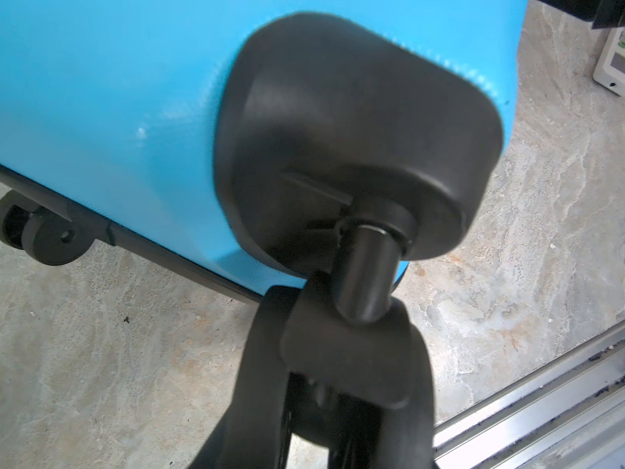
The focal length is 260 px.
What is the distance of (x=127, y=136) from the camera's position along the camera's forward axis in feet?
0.221

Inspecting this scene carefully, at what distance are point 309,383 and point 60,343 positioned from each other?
30.6cm

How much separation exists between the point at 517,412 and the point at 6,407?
492 mm

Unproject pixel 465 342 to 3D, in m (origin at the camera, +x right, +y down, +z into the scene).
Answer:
(0.166, 0.110, 0.280)

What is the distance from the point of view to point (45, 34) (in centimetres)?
6.4

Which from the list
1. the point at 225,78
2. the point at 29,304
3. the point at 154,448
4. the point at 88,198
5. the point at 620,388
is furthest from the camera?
the point at 620,388

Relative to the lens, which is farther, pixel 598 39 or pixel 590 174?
pixel 598 39

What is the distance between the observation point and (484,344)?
0.921ft

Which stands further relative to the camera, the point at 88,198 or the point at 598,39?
the point at 598,39

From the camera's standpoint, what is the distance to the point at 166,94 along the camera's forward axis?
0.062 m

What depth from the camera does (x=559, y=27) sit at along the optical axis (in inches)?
16.16

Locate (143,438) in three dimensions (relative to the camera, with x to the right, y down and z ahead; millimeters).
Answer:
(-154, 174, 229)

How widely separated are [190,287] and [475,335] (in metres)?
0.308

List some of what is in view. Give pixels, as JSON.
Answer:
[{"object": "corner caster", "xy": [357, 276]}]

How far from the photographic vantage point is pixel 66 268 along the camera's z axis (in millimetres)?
259

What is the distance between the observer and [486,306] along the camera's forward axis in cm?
29.2

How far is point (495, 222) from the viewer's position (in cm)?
32.0

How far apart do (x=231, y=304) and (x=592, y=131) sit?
515 millimetres
